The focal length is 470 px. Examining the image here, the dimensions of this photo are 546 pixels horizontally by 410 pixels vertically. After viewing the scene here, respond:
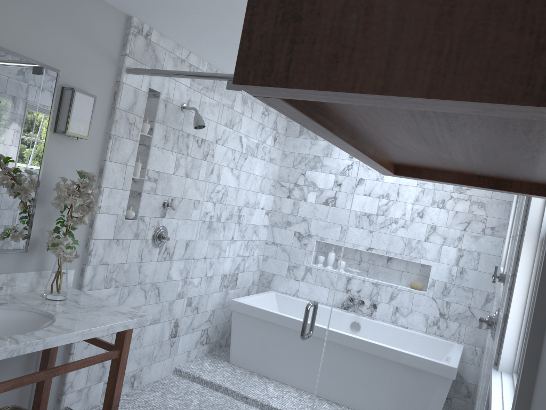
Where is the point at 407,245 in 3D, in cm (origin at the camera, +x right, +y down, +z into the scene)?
(178, 54, 624)

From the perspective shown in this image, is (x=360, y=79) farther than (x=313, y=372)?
No

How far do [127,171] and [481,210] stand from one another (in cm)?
471

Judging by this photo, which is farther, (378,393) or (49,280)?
(378,393)

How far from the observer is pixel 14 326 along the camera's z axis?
2266mm

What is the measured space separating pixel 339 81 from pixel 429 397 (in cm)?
518

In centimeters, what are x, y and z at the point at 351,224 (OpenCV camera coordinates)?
(108, 27, 646)

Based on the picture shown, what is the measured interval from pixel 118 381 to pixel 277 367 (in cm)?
289

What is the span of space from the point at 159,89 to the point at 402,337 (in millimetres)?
4558

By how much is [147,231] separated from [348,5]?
213 inches

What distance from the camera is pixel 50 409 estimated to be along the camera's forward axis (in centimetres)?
287

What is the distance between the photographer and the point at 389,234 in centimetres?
634

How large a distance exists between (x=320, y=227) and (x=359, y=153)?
19.1 feet

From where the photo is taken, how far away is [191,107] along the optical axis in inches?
256

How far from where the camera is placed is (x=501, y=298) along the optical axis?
15.3 feet

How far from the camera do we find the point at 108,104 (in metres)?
2.86

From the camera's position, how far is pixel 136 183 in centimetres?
593

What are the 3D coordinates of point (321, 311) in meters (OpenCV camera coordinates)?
(0.61, 1.33, 5.90)

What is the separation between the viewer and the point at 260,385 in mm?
4896

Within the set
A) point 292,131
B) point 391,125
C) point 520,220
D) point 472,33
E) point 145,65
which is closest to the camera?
point 472,33

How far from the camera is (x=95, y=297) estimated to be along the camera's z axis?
2.72 meters

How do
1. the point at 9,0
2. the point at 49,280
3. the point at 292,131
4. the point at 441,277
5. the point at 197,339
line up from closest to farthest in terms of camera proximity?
the point at 9,0, the point at 49,280, the point at 197,339, the point at 441,277, the point at 292,131
